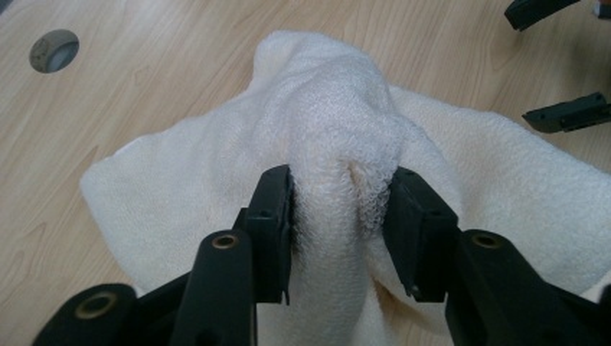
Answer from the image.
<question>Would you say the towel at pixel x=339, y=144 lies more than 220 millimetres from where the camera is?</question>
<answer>No</answer>
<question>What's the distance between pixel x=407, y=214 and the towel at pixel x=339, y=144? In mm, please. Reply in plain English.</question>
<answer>Taking depth into account, pixel x=407, y=214 and the towel at pixel x=339, y=144 are 28 millimetres apart.</answer>
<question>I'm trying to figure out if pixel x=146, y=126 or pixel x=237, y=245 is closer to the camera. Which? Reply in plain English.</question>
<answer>In the depth comparison of pixel x=146, y=126 and pixel x=237, y=245, the closer one is pixel x=237, y=245.</answer>
